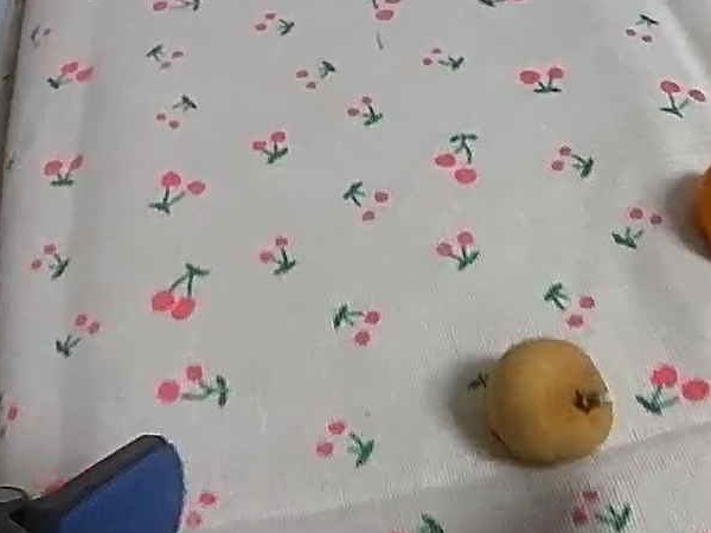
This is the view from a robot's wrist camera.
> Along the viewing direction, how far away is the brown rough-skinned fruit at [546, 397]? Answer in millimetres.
The estimated depth of the brown rough-skinned fruit at [546, 397] from the camera is 187 millimeters.
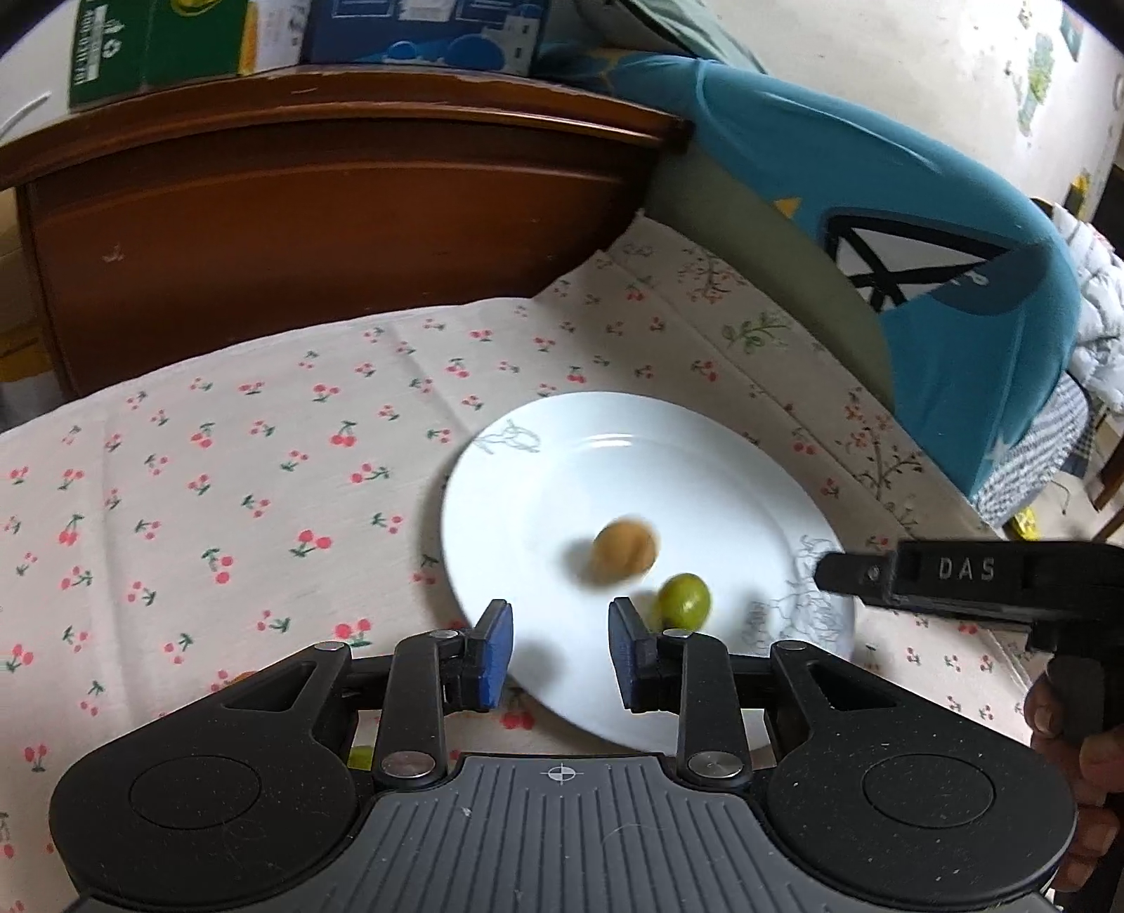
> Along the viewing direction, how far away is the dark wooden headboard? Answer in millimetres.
The estimated depth of the dark wooden headboard from the camera is 227 millimeters.
